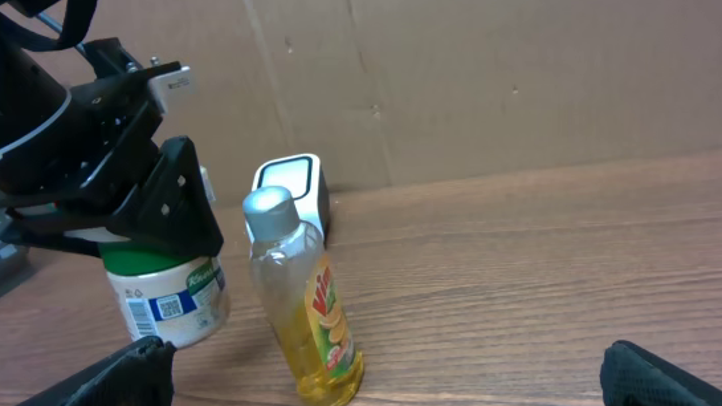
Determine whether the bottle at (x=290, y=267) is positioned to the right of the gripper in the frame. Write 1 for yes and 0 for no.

0

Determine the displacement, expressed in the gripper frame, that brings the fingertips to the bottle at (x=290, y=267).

6.6 cm left, 7.3 cm down, 15.1 cm forward

